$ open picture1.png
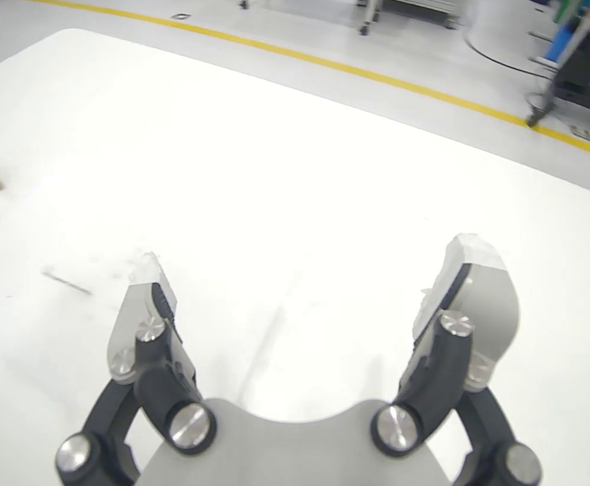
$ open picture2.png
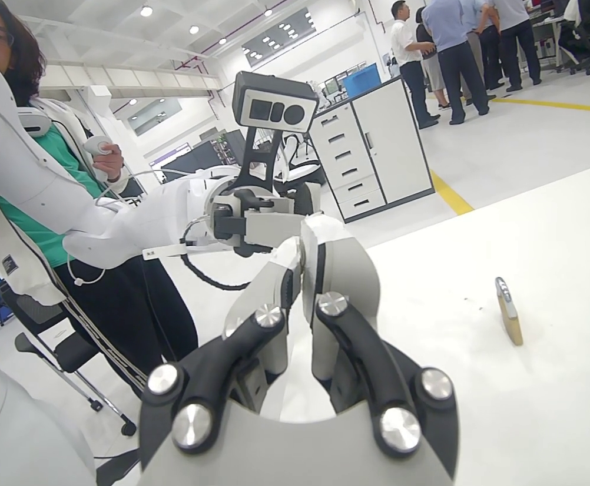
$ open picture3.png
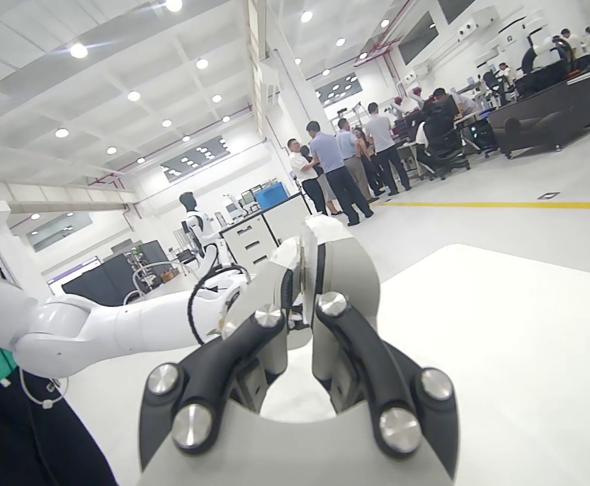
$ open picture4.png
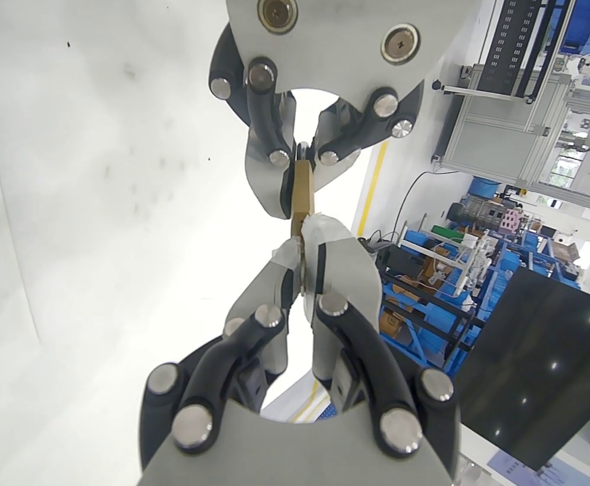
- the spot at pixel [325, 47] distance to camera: 8.8 cm
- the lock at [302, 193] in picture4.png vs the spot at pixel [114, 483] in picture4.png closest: the lock at [302, 193] in picture4.png
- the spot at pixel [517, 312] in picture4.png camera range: 184.9 cm
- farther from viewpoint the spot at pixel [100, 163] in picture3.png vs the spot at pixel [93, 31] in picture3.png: the spot at pixel [100, 163] in picture3.png
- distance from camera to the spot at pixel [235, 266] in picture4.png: 32.0 cm
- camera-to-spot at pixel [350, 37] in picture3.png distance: 530.5 cm
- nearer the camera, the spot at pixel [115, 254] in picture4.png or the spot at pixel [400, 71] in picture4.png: the spot at pixel [400, 71] in picture4.png
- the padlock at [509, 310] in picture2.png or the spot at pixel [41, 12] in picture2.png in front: the padlock at [509, 310] in picture2.png
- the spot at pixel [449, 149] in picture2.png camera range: 290.4 cm
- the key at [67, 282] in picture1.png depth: 23.5 cm
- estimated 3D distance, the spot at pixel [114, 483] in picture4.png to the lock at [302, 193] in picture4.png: 45.5 cm
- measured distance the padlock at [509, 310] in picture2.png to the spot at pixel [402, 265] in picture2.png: 19.9 cm
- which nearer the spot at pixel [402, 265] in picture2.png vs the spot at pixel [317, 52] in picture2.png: the spot at pixel [402, 265] in picture2.png
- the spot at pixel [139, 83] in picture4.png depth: 17.5 cm
